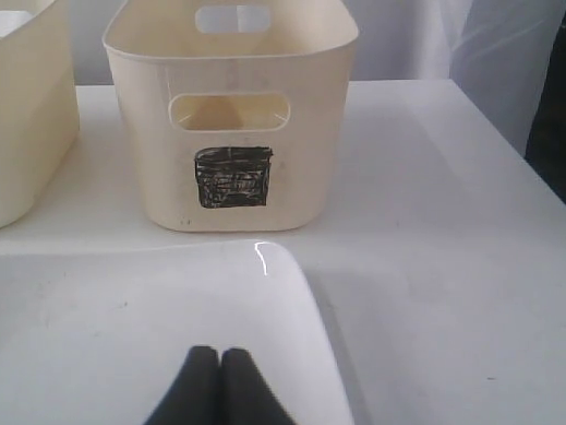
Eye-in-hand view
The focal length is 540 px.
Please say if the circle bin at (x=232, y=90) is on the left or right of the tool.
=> Pretty sure it's right.
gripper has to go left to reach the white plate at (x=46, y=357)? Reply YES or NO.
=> YES
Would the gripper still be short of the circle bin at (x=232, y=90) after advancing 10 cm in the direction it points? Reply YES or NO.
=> YES
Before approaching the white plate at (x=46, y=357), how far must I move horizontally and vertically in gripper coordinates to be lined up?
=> Go 4.2 in to the left and 4.7 in down.
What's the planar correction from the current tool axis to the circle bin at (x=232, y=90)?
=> Aligning the claw with the circle bin at (x=232, y=90) in the gripper frame takes 0.5 in to the right and 1.6 in up.
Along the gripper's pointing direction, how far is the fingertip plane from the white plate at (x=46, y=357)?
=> The white plate at (x=46, y=357) is 7.7 in ahead.
